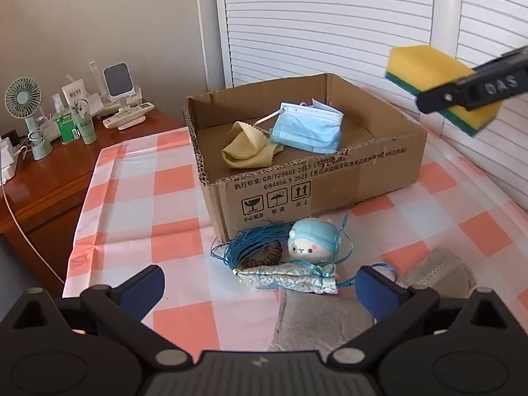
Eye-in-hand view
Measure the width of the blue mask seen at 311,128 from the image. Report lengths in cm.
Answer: about 5.8 centimetres
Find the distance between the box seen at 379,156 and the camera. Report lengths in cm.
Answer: about 29.3 centimetres
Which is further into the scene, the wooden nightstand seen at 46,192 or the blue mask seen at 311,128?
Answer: the wooden nightstand
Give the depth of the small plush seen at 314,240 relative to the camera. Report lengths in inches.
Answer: about 9.7 inches
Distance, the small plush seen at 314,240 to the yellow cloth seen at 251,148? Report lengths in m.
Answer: about 0.166 metres
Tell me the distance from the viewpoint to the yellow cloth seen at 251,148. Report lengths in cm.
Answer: about 37.1 centimetres
